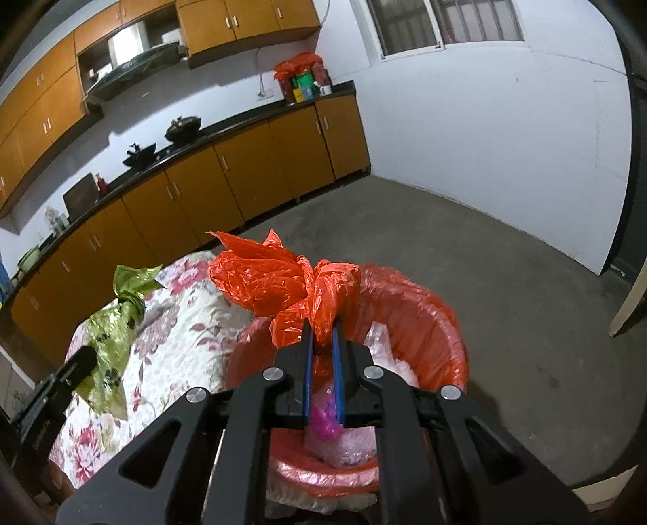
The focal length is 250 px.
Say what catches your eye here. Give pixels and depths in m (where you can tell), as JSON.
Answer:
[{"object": "red-lined bin", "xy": [437, 318], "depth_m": 0.275}, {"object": "green bag", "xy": [117, 323]}, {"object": "scrunched red plastic bag", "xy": [275, 278], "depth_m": 0.130}]

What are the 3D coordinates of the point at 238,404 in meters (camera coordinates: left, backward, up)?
(0.024, -0.061, -0.041)

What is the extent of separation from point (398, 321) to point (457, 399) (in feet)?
0.96

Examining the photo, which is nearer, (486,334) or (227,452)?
(227,452)

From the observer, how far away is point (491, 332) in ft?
2.31

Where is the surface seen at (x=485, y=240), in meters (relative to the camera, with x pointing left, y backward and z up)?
(-0.834, -1.071, 0.112)

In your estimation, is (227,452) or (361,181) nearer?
(227,452)

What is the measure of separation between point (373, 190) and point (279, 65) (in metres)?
1.50

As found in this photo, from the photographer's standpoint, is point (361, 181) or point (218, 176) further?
point (361, 181)

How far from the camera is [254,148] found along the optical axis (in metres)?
1.59

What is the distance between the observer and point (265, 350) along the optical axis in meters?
0.33

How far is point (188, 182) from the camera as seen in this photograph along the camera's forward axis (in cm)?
148.5

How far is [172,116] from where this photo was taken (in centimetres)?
159.7

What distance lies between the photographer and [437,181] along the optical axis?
148.5 centimetres

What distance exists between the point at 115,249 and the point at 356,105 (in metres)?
2.22

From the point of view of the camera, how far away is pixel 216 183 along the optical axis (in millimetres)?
1583

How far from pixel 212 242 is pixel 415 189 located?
1587 millimetres

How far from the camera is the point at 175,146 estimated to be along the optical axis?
1538mm
